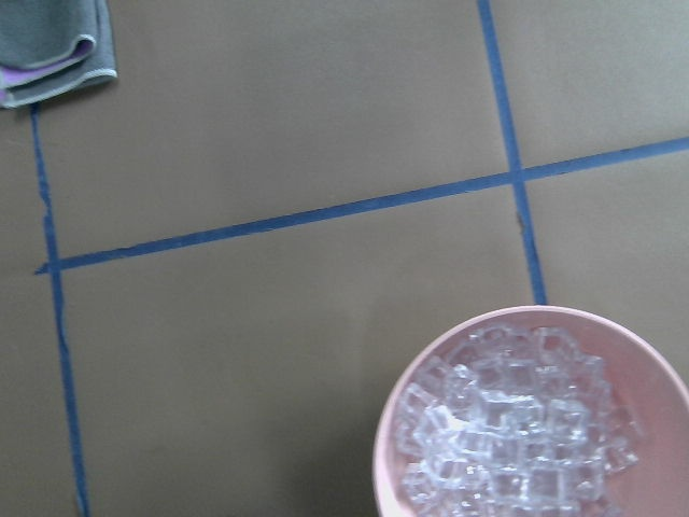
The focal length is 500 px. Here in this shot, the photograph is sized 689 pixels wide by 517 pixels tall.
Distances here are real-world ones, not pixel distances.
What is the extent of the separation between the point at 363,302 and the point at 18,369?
30.9 cm

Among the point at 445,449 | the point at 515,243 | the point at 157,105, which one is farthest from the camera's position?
the point at 157,105

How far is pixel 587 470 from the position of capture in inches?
13.60

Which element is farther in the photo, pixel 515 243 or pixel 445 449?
pixel 515 243

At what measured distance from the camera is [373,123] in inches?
16.80

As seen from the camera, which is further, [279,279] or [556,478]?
[279,279]

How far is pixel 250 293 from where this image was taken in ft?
1.40

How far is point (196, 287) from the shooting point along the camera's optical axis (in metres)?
0.43

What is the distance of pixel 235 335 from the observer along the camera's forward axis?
425 millimetres

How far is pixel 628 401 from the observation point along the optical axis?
0.36 metres

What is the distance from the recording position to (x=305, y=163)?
429 millimetres

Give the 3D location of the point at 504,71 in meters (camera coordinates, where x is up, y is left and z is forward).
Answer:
(0.157, -0.134, 0.421)

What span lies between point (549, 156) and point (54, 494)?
51.1cm

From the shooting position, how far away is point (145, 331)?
431mm

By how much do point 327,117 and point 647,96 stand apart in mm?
266

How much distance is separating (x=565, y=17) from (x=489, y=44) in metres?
0.07

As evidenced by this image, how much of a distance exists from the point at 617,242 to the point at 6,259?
0.53 meters

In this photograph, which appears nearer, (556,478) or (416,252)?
(556,478)

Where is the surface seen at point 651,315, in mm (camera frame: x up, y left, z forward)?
(-47, -247, 401)

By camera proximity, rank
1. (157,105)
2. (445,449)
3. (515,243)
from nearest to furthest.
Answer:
(445,449), (515,243), (157,105)

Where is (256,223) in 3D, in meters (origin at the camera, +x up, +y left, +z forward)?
(0.029, 0.077, 0.429)

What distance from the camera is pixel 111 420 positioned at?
428mm

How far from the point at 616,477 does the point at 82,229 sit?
1.553 feet
